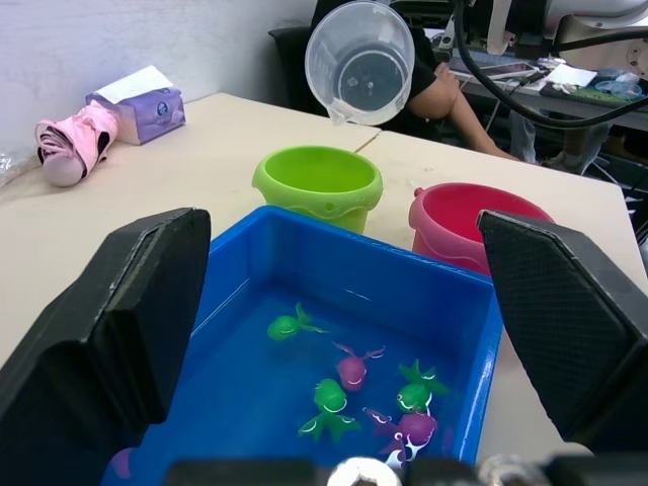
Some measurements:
nearer the camera, point (502, 282) or point (322, 297): point (502, 282)
measured depth of point (461, 449) (centimeters): 17
depth to point (329, 215) (centimeters): 31
point (129, 70) distance to camera (centimeters): 67
viewer distance to point (581, 19) (centimeters): 28
point (129, 70)–point (461, 449) distance (centimeters): 74
